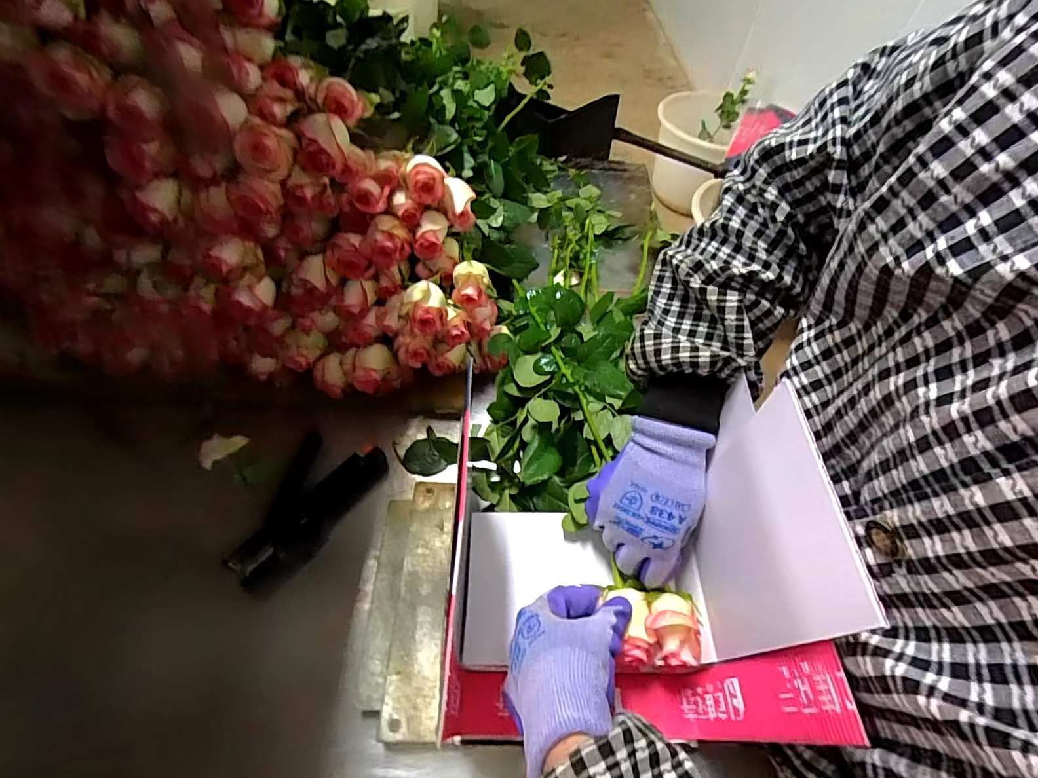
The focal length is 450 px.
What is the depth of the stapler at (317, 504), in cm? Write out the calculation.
Opposite edges: (376, 446), (247, 591)
Physical size ≈ 20.4 cm
Apparent size = √((376 − 247)² + (591 − 446)²) = 194 px
Distance = focal length × physical size / apparent size = 450 × 20.4 / 194 = 47.3 cm
